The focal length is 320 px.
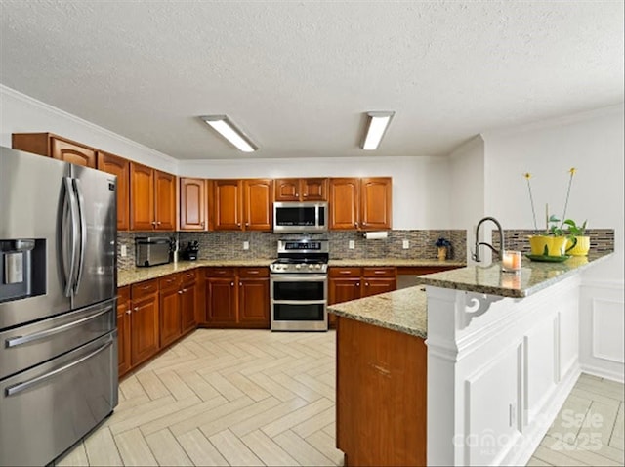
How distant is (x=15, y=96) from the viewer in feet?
7.99

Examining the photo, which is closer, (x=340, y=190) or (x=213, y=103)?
(x=213, y=103)

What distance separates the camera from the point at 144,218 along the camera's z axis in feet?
11.7

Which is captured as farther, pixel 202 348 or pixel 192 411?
pixel 202 348

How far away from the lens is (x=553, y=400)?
2318mm

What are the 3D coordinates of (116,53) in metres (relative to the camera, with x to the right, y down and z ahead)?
(-1.18, -1.09, 1.92)

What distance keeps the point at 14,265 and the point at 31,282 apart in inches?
5.8

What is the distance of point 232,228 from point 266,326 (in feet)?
4.85

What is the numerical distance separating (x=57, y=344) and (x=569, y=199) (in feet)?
14.1

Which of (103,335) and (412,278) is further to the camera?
(412,278)

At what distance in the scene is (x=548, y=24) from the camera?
5.54 feet

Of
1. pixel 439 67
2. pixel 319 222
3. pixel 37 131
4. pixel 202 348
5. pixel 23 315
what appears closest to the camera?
pixel 23 315

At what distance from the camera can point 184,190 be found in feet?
14.5

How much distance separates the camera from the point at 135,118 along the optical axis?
120 inches

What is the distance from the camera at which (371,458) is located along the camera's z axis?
161 cm

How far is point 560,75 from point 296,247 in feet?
11.5

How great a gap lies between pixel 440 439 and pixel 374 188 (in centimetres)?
358

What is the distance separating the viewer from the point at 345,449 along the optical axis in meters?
1.76

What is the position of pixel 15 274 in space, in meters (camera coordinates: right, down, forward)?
(-1.60, 0.22, 1.70)

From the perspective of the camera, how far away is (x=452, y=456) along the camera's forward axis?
130cm

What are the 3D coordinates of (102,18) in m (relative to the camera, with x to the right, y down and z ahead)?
(-1.07, -1.09, 1.61)

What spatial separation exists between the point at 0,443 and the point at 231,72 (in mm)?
2437

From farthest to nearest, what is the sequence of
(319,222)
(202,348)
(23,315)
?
(319,222) → (202,348) → (23,315)
